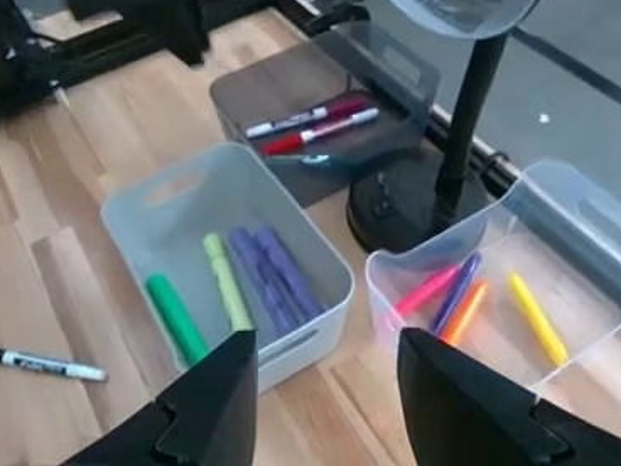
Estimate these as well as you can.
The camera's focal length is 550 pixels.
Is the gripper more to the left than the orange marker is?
Yep.
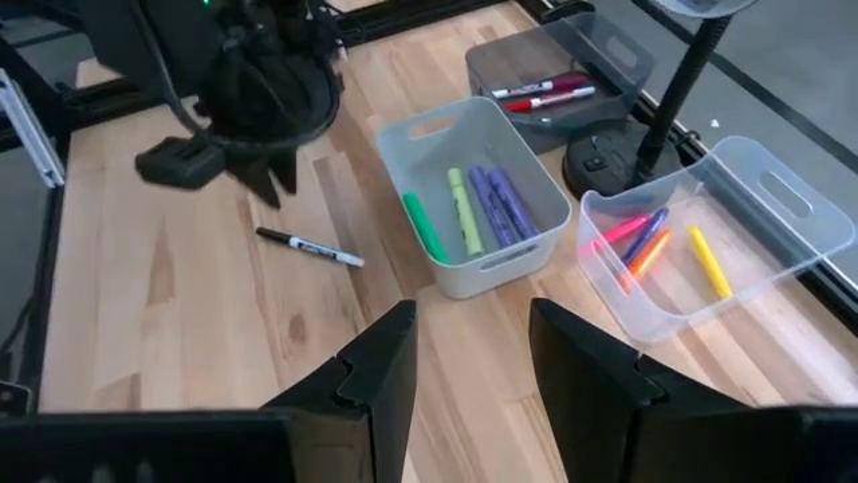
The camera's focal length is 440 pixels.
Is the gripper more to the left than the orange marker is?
Yep.
